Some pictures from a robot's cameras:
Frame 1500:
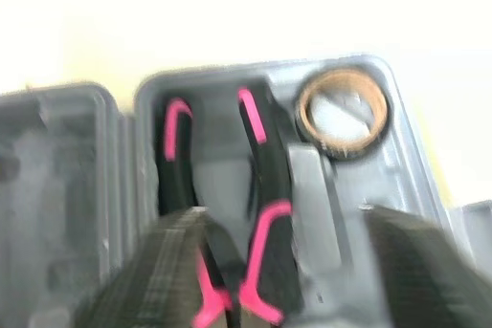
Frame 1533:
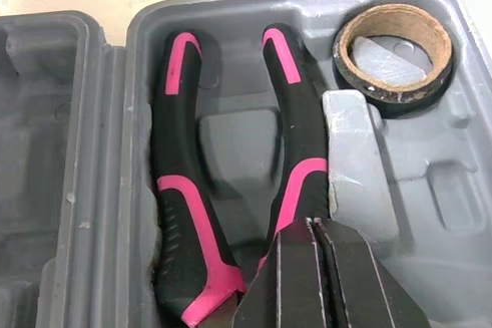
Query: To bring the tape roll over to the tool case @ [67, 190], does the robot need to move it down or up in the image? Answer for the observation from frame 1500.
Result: Down
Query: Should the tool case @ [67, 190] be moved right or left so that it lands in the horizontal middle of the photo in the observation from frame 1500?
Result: Right
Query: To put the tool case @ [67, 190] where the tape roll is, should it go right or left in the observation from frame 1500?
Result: Right
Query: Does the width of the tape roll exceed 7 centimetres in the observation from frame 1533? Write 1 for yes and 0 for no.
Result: 0
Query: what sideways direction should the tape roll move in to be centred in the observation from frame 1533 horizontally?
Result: Left
